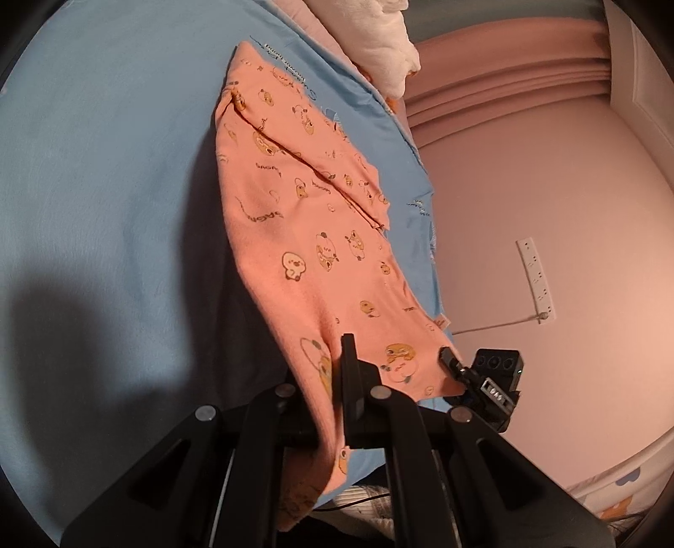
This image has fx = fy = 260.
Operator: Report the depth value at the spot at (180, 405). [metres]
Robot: 0.101 m.
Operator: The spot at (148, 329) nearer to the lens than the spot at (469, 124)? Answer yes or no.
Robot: Yes.
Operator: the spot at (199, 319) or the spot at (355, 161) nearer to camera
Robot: The spot at (199, 319).
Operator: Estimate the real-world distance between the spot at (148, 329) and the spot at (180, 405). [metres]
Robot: 0.041 m.
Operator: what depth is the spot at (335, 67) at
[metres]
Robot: 0.430 m.
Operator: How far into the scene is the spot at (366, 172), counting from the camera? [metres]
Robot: 0.427 m.
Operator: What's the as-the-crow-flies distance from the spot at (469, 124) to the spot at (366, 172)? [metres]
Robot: 1.459 m.
